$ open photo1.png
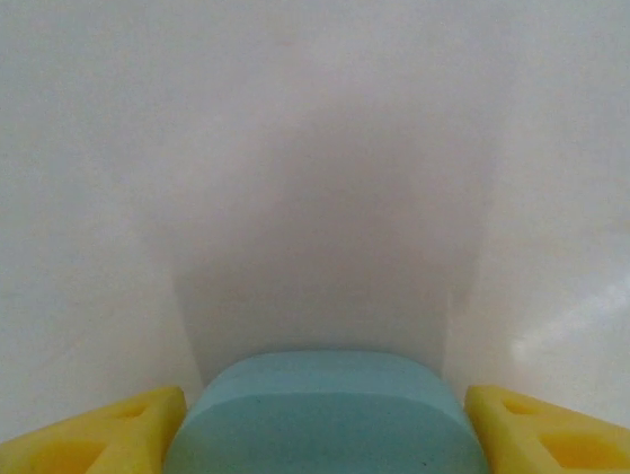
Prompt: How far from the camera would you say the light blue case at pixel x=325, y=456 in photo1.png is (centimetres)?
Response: 7.4 cm

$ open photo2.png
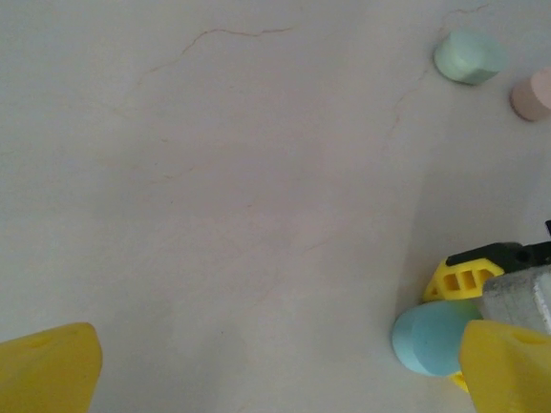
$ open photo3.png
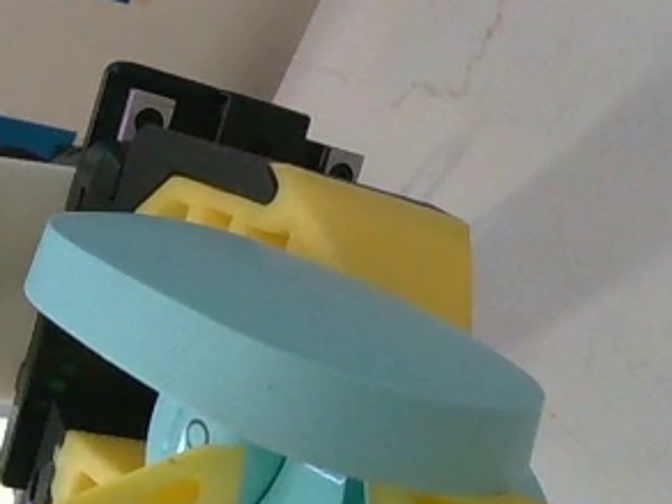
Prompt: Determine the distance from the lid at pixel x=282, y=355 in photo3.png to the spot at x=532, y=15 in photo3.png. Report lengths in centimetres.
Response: 48.9 cm

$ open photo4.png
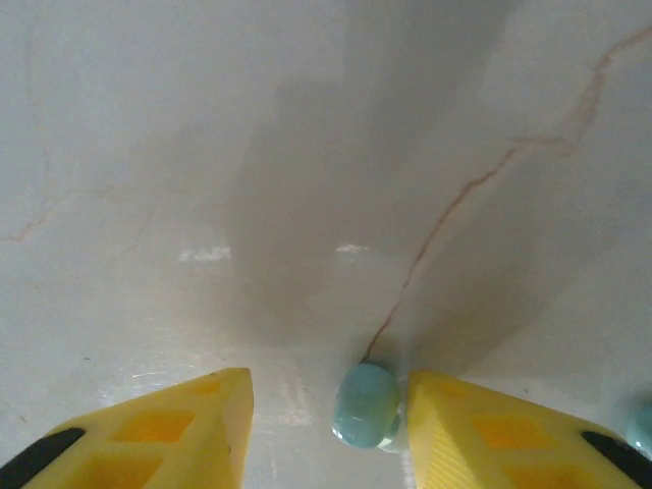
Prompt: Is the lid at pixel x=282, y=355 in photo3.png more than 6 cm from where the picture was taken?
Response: Yes

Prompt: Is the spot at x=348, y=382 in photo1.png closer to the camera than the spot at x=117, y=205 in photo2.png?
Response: Yes

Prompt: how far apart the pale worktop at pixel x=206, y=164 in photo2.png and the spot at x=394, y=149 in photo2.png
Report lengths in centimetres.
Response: 14.4 cm

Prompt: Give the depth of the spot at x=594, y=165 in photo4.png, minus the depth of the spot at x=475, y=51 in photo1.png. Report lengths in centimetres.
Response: -2.3 cm

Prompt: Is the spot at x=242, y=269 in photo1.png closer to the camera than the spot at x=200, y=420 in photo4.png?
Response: No

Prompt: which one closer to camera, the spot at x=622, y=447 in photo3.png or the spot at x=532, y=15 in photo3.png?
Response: The spot at x=622, y=447 in photo3.png

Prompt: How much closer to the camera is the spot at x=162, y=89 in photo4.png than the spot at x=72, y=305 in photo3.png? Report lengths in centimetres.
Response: 2.5 cm

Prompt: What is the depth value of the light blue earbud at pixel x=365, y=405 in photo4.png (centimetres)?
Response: 8.8 cm

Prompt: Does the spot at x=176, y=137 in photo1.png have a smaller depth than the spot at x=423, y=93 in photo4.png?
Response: No

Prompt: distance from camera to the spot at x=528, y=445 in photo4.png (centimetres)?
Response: 6.3 cm

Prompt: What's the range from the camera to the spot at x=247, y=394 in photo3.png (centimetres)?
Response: 8.3 cm

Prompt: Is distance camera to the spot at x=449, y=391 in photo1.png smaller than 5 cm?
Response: No

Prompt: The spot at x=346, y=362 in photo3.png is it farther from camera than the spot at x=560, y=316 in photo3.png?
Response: No

